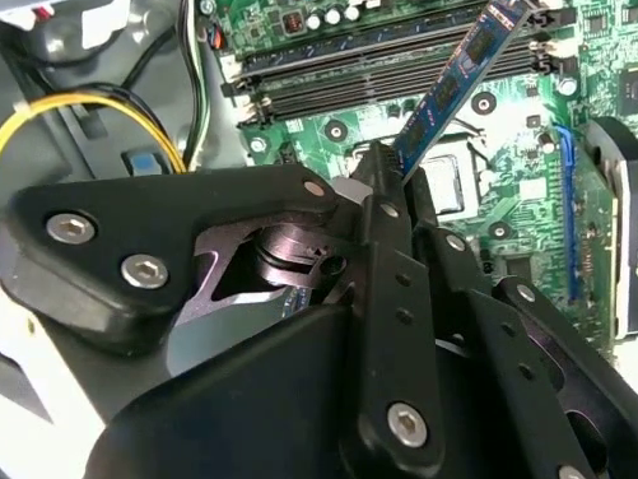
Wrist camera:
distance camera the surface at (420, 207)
0.140 m.
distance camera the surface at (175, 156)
0.257 m.
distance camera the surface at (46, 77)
0.283 m.
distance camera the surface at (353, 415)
0.067 m.
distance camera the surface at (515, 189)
0.260 m.
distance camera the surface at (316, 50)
0.222 m.
